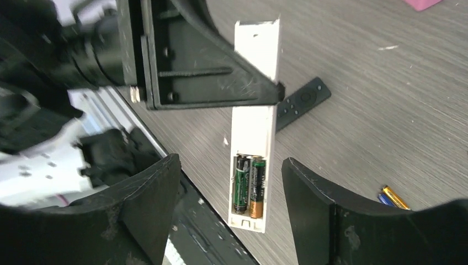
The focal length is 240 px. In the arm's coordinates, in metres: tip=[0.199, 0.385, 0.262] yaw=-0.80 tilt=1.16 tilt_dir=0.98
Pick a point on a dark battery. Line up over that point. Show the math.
Dark battery: pixel (257, 187)
Spot straight below the gripper: (245, 164)
Gap right in the picture ≈ 0.006 m
Gap up in the picture ≈ -0.017 m
Picture right, in the arm's axes = (cos(yaw), sin(yaw)) = (cos(-0.80), sin(-0.80)) = (0.697, -0.717)
Picture up, in the arm's axes = (-sin(yaw), cos(yaw)) = (0.717, 0.697)
Move = gap right × picture right + gap up × picture up = 0.006 × (0.697, -0.717) + (-0.017) × (0.717, 0.697) = (-0.008, -0.016) m
Goal = tip + move = (0.199, 0.385) + (-0.008, -0.016) = (0.191, 0.369) m
Distance to move = √((-0.008)² + (-0.016)²) = 0.018 m
Lined up to begin with (within 0.02 m)? 0.018 < 0.02, so yes
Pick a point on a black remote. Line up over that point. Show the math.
Black remote: pixel (312, 94)
Spot straight below the gripper: (245, 164)
Gap right in the picture ≈ 0.029 m
Gap up in the picture ≈ 0.128 m
Picture right, in the arm's axes = (cos(yaw), sin(yaw)) = (cos(-0.80), sin(-0.80)) = (0.697, -0.717)
Picture up, in the arm's axes = (-sin(yaw), cos(yaw)) = (0.717, 0.697)
Move = gap right × picture right + gap up × picture up = 0.029 × (0.697, -0.717) + 0.128 × (0.717, 0.697) = (0.112, 0.068) m
Goal = tip + move = (0.199, 0.385) + (0.112, 0.068) = (0.311, 0.453) m
Distance to move = √(0.112² + 0.068²) = 0.131 m
Lined up to begin with (within 0.02 m)? 0.131 ≥ 0.02, so no
